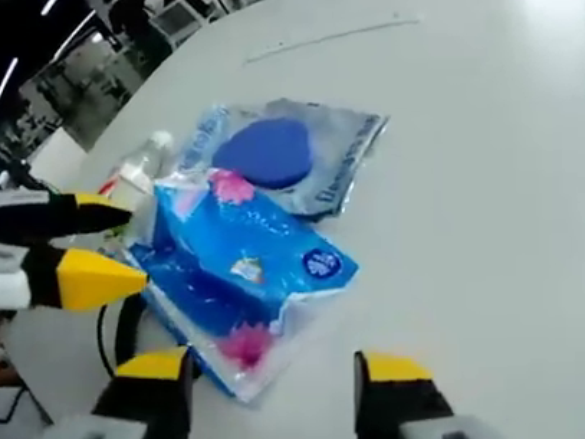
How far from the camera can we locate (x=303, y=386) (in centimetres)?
14.5

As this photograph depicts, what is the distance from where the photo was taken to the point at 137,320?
8.55 inches

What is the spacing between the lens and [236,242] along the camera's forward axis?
0.576 ft

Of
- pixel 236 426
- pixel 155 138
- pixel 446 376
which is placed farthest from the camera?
pixel 155 138

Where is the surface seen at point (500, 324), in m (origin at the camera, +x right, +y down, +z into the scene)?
(0.108, 0.053, 0.121)

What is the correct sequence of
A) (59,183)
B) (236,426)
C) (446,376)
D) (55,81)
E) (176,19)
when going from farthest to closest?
1. (55,81)
2. (176,19)
3. (59,183)
4. (236,426)
5. (446,376)

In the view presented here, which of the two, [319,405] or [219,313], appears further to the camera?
[219,313]

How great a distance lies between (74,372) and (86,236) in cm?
20.2

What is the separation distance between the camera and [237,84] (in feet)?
1.356

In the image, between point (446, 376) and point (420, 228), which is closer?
point (446, 376)

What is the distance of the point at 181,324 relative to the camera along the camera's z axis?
0.167 m

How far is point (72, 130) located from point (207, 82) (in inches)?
195.45

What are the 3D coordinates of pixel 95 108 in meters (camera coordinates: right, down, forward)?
(-3.170, -1.833, 3.917)

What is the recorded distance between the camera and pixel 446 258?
0.155 meters

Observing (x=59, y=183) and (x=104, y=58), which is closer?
(x=59, y=183)

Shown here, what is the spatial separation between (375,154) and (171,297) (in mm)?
177

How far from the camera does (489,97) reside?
206 millimetres

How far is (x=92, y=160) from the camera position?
21.72 inches

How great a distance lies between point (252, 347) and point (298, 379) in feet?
0.102

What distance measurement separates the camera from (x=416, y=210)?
0.181 metres

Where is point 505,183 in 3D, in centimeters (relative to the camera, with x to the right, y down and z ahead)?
(14.0, -2.3, 16.2)

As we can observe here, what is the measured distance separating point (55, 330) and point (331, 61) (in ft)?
1.587

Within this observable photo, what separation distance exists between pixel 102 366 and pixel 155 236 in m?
0.140
